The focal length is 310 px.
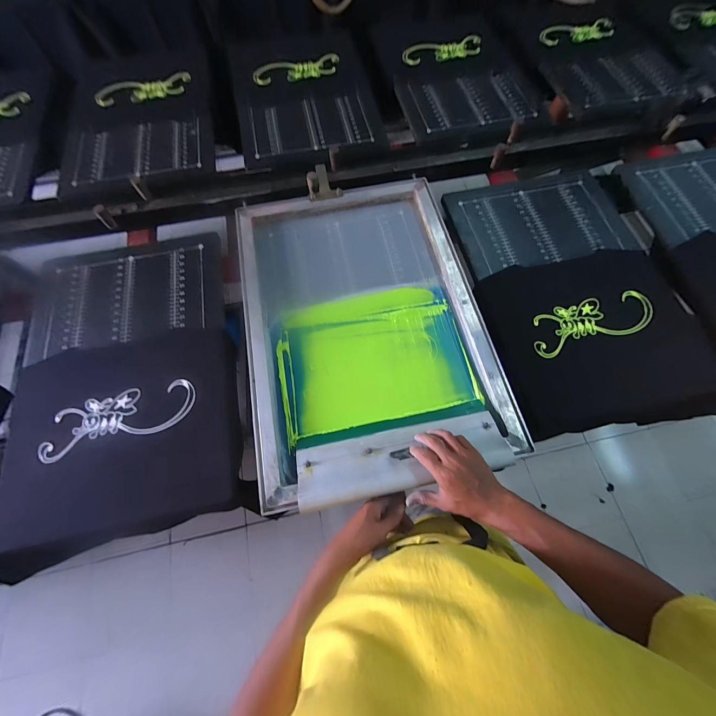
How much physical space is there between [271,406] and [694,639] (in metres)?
0.550

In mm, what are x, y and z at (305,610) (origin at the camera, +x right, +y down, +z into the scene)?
(-65, 312, 377)

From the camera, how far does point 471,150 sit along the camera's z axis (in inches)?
32.66

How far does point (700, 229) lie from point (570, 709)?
979 mm

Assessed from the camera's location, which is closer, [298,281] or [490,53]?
[298,281]

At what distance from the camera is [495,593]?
0.868 feet

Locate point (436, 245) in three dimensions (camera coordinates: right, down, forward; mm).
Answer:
(177, -253, 686)

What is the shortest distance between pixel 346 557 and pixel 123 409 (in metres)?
0.487

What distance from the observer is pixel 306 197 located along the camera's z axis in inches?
28.75

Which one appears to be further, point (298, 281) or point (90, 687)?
point (90, 687)

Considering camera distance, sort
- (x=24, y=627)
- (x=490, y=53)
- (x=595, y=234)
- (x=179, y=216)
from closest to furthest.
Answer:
(x=595, y=234)
(x=179, y=216)
(x=490, y=53)
(x=24, y=627)

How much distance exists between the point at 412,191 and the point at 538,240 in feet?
1.032

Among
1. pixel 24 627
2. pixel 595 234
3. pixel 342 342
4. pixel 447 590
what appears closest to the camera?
pixel 447 590

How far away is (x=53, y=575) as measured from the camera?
3.656 feet

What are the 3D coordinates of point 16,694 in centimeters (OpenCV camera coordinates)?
(-112.6, 111.0, 100.7)

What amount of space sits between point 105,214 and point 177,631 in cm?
137.1

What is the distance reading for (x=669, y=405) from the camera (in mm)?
696

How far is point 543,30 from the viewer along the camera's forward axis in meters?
0.963

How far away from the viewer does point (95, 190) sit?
0.780 metres

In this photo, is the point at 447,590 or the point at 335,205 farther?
the point at 335,205

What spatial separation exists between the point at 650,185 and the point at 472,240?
1.568 ft

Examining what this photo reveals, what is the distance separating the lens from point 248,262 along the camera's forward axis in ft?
2.196

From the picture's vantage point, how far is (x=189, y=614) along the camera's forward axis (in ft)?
3.648
